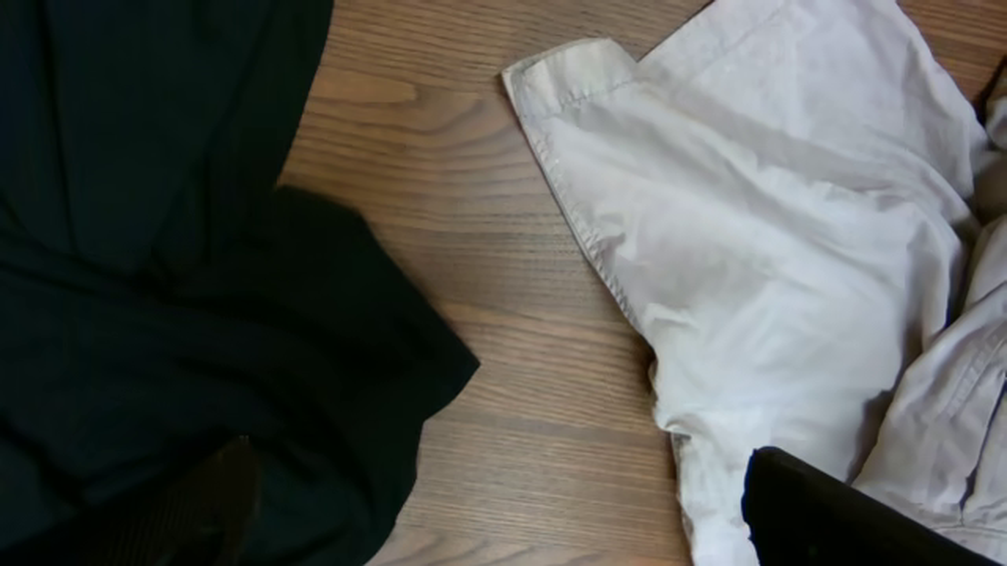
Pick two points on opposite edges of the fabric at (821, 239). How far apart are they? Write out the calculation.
True size: about 24.7 cm
Opposite edges: (626, 316), (971, 180)
Size in the image = sqrt((971 - 626)^2 + (316 - 180)^2) = 371 px
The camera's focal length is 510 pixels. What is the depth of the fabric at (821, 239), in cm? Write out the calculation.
Depth = focal length * true size / size in the image = 510 * 24.7 / 371 = 34.0 cm
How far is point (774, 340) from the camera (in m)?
0.341
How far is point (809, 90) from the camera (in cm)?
31.6
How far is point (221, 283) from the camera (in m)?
0.284
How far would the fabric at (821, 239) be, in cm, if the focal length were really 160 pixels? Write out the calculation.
Depth = focal length * true size / size in the image = 160 * 24.7 / 371 = 10.7 cm
